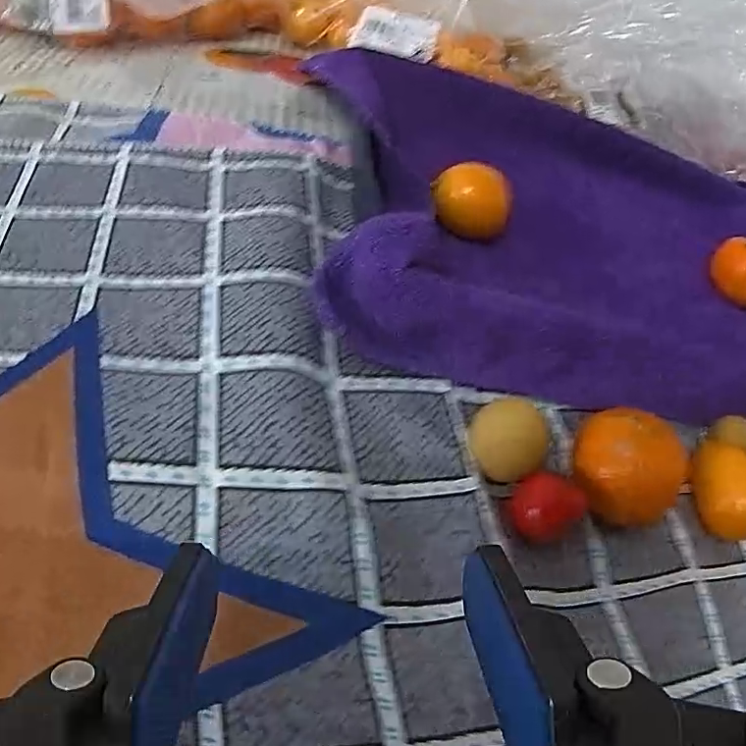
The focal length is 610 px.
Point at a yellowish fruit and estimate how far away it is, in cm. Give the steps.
Pixel: (506, 434)
Opposite edges: (490, 402), (526, 474)
Apparent span = sqrt((526 - 490)^2 + (474 - 402)^2) = 80 px
Real span ≈ 2.4 cm
Depth = focal length * real span / apparent span = 610 * 2.4 / 80 = 18.3 cm
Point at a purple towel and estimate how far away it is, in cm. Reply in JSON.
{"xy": [447, 310], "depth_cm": 18.2}
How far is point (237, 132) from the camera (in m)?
0.268
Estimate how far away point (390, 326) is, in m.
0.187
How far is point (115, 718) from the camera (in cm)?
6.8
